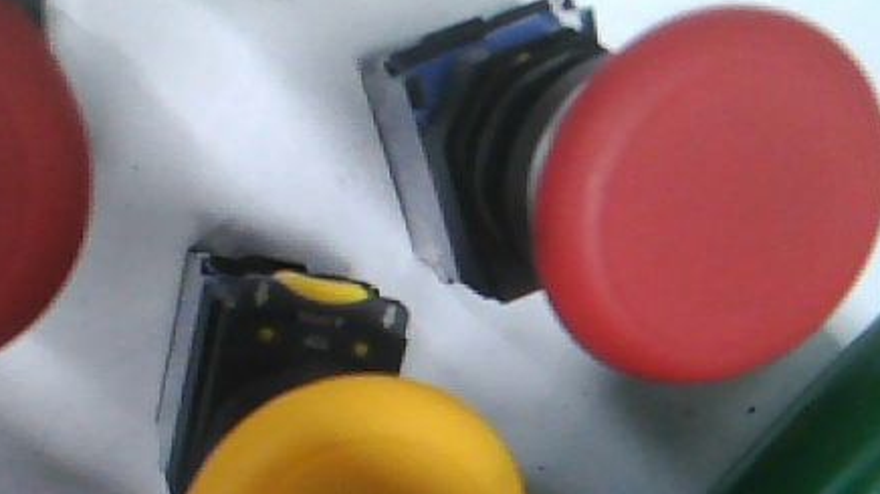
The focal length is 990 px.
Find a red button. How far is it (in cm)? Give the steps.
Location: (717, 176)
Endpoints: (659, 377), (766, 11)
Size in pixels = √((766 − 659)² + (377 − 11)²) = 381 px
True size ≈ 3.7 cm
Depth = focal length × true size / size in pixels = 990 × 3.7 / 381 = 9.6 cm
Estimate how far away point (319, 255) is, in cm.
17.1
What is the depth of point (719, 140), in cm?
9.7
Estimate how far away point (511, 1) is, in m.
0.163
